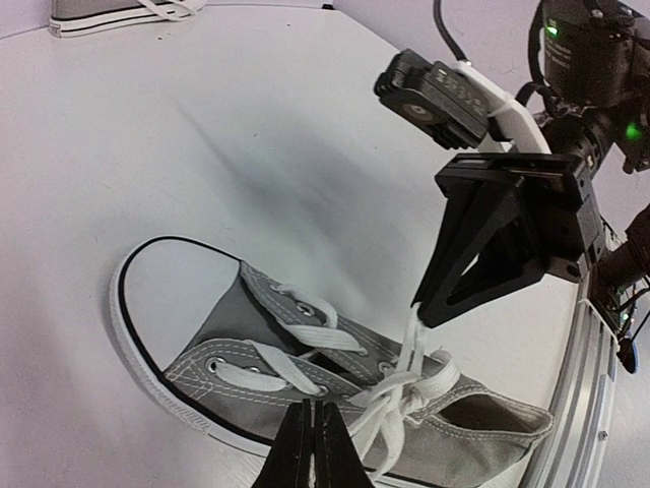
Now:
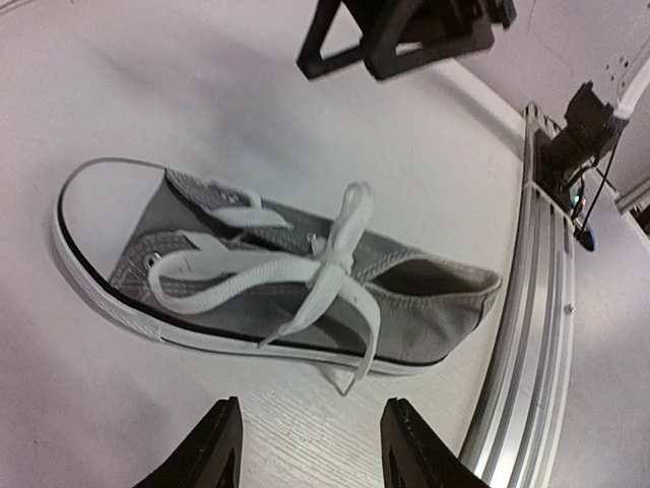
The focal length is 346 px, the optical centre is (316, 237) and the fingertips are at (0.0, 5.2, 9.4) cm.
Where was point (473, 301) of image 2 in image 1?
[523, 440]
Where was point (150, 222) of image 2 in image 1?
[218, 322]
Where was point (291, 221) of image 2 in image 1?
[362, 342]
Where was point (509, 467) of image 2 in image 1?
out of view
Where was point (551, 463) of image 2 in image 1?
out of view
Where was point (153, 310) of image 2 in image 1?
[207, 410]
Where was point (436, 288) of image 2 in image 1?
[489, 421]
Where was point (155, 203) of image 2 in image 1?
[225, 302]
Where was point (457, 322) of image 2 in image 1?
[502, 456]
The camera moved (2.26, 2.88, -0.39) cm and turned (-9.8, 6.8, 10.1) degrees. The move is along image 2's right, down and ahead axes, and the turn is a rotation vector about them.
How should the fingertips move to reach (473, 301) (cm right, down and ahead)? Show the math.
Same point in image 1: (523, 440)
Lens distortion: too large to triangulate
Depth by eye ≈ 17.4 cm
Right of the camera ≈ 8.6 cm
Down from the camera ≈ 3.5 cm
From the fingertips = (right, down, depth) - fingertips = (8.6, 3.5, 17.4) - (0.0, 5.2, 9.4) = (8.6, -1.7, 8.0) cm
If I closed now, would that point be between the fingertips? no
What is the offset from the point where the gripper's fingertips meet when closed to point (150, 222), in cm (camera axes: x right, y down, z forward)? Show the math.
Same point in image 1: (218, 322)
Lens distortion: too large to triangulate
Depth by eye ≈ 15.3 cm
Right of the camera ≈ -7.9 cm
Down from the camera ≈ -0.7 cm
From the fingertips = (right, down, depth) - fingertips = (-7.9, -0.7, 15.3) - (0.0, 5.2, 9.4) = (-7.9, -5.9, 5.9) cm
If I closed now, would that point be between the fingertips? no
